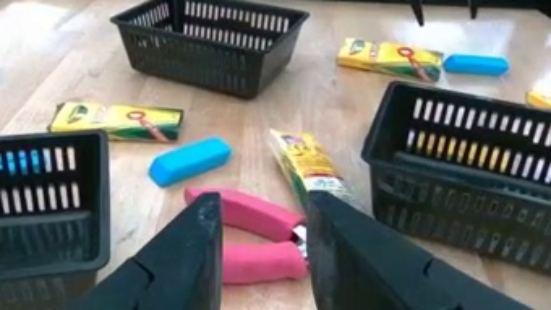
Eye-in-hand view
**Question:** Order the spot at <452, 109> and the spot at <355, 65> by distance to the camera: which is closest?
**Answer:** The spot at <452, 109>

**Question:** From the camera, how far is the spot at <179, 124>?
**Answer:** About 39.9 cm

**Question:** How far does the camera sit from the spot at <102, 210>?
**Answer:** About 25.4 cm

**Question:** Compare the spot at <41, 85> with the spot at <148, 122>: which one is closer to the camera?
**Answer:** The spot at <148, 122>

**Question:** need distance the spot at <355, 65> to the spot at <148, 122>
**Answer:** About 23.1 cm

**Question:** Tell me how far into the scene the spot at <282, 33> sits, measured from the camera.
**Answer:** About 51.0 cm

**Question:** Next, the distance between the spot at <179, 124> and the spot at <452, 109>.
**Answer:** About 19.3 cm

